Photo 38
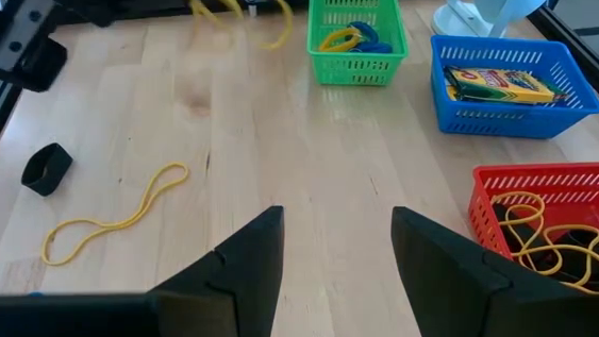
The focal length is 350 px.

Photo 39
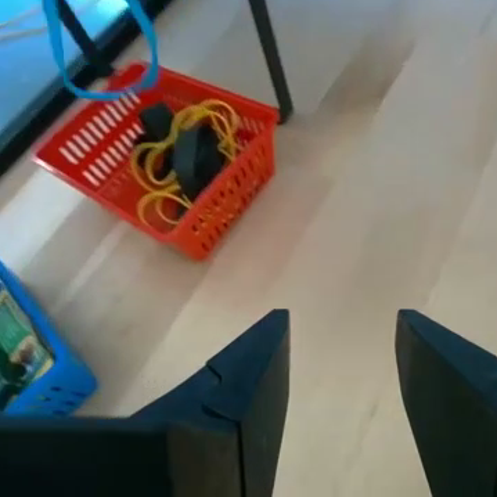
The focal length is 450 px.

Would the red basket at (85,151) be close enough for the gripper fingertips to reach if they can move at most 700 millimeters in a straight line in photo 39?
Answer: Yes.
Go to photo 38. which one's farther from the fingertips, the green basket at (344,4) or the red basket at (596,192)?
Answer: The green basket.
